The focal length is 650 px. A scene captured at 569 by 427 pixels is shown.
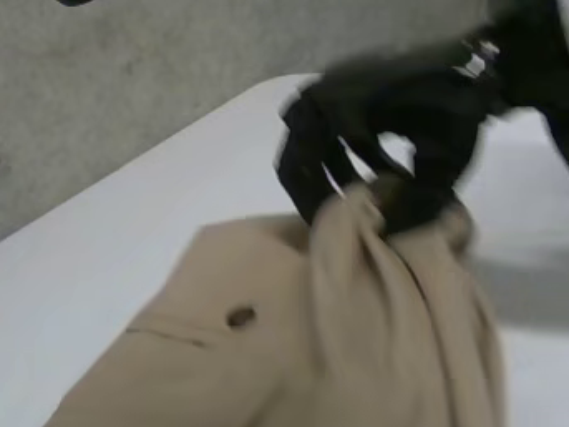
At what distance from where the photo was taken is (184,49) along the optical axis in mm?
883

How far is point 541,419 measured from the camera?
305 mm

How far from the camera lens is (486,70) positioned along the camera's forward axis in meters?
0.301

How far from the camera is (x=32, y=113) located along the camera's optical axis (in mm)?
729

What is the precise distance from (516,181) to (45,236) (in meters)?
0.469

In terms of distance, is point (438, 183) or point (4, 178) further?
point (4, 178)

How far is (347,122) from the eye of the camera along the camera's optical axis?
322 mm

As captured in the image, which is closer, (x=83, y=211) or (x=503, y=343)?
(x=503, y=343)

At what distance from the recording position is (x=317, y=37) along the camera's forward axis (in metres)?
1.099

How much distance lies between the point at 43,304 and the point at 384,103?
366 mm

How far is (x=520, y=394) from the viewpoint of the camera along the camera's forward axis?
0.321 m

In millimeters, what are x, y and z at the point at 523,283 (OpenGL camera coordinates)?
(145, -42, -393)

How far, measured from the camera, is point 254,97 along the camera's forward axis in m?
0.925

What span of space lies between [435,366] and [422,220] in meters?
0.077

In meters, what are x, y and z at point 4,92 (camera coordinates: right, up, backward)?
(-0.298, 0.130, -0.702)

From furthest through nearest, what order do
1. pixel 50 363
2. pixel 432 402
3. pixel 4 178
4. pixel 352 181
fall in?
pixel 4 178, pixel 50 363, pixel 352 181, pixel 432 402

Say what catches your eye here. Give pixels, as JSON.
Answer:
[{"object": "shorts", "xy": [291, 404]}]

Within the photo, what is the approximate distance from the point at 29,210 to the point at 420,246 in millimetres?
559
